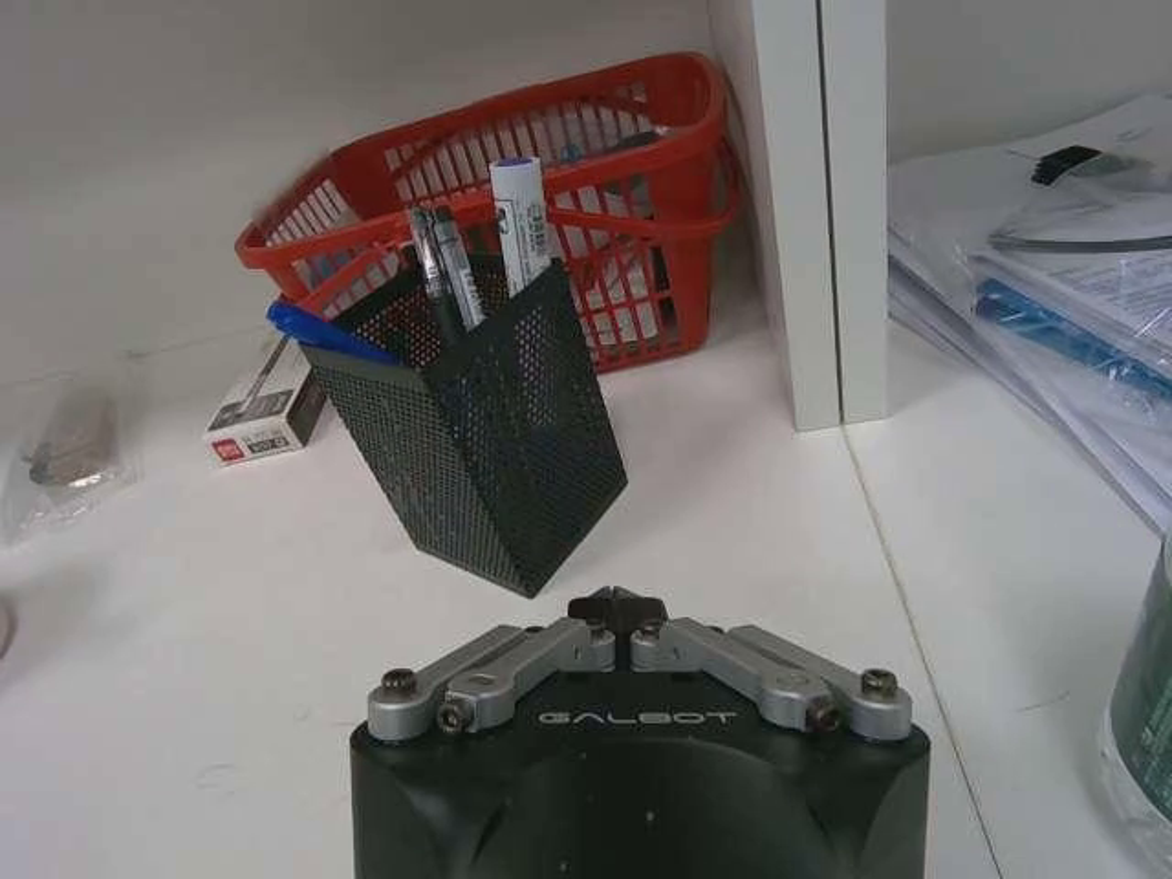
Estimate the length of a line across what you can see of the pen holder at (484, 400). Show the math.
True size ~ 13.1 cm
Opposite edges: (408, 267), (571, 550)
Size in the image = sqrt((571 - 408)**2 + (550 - 267)**2) = 327 px
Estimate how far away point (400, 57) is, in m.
0.438
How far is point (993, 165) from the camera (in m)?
0.405
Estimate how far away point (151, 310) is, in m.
0.567
